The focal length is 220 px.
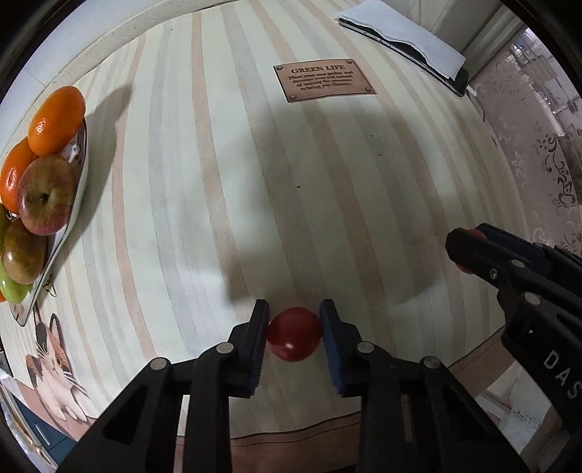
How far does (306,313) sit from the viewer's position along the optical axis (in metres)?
0.11

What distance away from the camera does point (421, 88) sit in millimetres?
138

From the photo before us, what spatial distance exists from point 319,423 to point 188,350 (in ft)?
0.34

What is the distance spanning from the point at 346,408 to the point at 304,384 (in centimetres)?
3.9

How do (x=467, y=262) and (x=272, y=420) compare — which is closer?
(x=467, y=262)

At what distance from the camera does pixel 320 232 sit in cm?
12.8

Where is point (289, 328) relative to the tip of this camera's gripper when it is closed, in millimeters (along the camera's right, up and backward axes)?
(-1, -7, 23)

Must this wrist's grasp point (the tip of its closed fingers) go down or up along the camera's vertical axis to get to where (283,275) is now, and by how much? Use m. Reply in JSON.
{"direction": "up", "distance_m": 0.018}

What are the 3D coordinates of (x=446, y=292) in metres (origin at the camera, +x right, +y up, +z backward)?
(0.108, -0.032, -0.127)

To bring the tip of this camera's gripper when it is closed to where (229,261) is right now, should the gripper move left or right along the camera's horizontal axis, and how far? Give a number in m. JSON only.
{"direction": "left", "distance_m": 0.036}

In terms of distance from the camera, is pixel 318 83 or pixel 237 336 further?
pixel 318 83

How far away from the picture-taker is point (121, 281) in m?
0.12

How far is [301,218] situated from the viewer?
12.9 centimetres

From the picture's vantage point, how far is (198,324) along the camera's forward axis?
0.405 ft

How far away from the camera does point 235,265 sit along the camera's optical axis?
126 millimetres

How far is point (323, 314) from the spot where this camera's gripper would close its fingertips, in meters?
0.03

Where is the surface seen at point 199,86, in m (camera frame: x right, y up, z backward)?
(-0.075, 0.129, -0.134)

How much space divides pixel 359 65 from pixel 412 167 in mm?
103

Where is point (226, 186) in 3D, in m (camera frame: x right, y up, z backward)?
(-0.041, 0.037, -0.129)

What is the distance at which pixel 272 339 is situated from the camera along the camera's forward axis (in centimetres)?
11.0

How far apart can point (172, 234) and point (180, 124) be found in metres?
0.08

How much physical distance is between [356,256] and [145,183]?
0.15 metres

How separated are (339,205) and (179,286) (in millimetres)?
110

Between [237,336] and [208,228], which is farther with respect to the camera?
[208,228]

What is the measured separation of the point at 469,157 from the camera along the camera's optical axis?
13.5 centimetres
